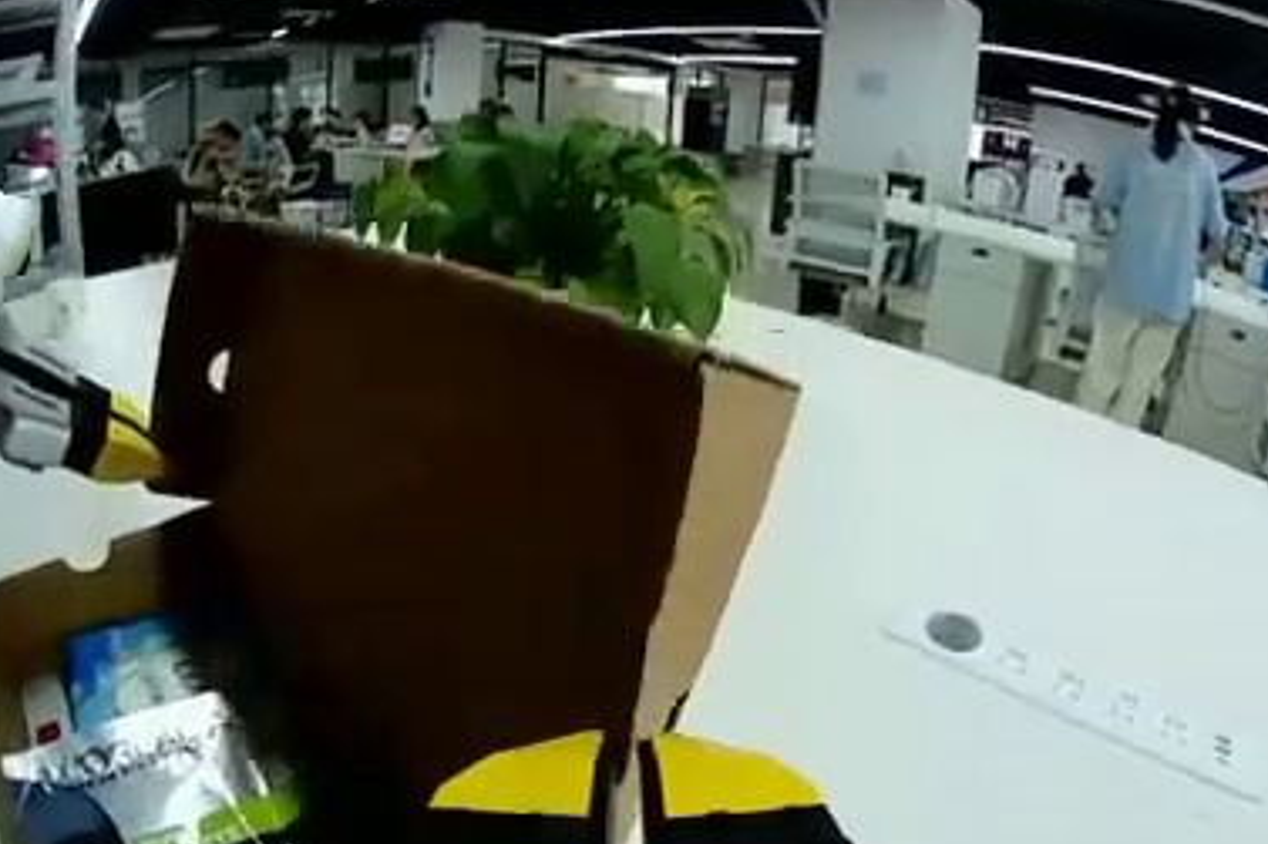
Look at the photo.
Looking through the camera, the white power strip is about 12.9 inches away.
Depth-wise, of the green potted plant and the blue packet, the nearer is the blue packet.
